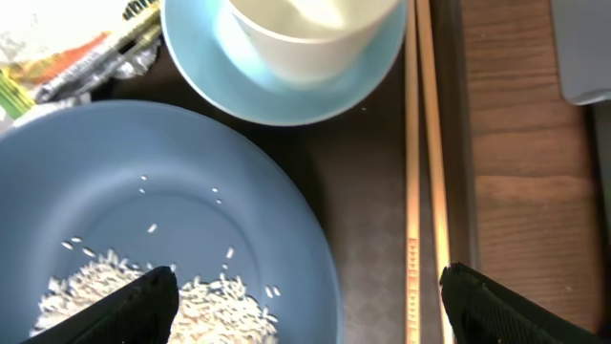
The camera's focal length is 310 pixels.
Tell me the gap between the fingertips and the wrapper at pixel (82,48).
0.172 m
What distance along the pointing axis separates the jaws from the chopsticks at pixel (411,191)?
0.091 m
Based on this wrist cam shot, is the chopsticks at pixel (411,191) left of where the TCP is now?
Nope
